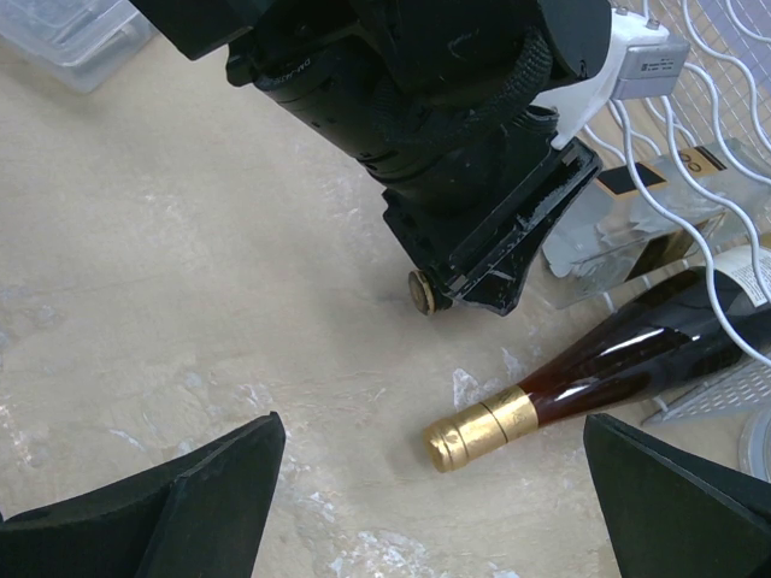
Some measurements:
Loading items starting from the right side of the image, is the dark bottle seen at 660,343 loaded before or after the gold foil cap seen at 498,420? before
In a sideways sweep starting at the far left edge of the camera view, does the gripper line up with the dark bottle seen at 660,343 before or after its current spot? after
